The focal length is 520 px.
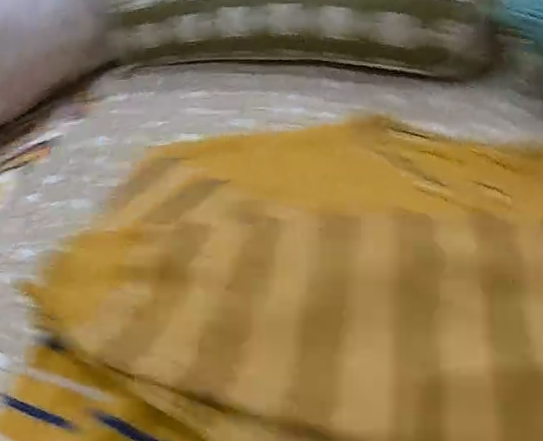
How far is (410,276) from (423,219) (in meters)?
0.051

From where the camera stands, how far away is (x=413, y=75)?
0.443 m

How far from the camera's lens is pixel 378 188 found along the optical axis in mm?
312

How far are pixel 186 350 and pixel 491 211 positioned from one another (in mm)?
186

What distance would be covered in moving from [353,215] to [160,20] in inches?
13.26

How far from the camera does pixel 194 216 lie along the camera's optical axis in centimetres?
30.0

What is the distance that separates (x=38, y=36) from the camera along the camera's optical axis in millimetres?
492

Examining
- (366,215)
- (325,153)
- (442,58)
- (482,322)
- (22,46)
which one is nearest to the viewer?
(482,322)

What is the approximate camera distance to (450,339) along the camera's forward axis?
205mm

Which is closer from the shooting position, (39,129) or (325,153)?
(325,153)

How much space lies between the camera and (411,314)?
21.8 cm

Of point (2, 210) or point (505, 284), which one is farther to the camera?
point (2, 210)

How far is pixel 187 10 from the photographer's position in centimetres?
48.9

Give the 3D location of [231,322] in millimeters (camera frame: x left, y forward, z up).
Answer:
(18, 228, -46)

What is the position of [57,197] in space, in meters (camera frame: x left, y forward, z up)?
(0.170, 0.393, 0.024)

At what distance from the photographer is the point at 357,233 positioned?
0.274 meters

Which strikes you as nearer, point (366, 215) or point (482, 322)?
point (482, 322)

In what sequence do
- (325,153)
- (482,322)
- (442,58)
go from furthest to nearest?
(442,58) → (325,153) → (482,322)

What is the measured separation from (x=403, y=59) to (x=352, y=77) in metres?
0.056

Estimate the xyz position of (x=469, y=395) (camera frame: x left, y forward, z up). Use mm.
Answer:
(-79, 182, -64)

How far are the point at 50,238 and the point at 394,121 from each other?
267mm

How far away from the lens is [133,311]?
0.240 metres

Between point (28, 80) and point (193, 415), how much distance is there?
457 millimetres
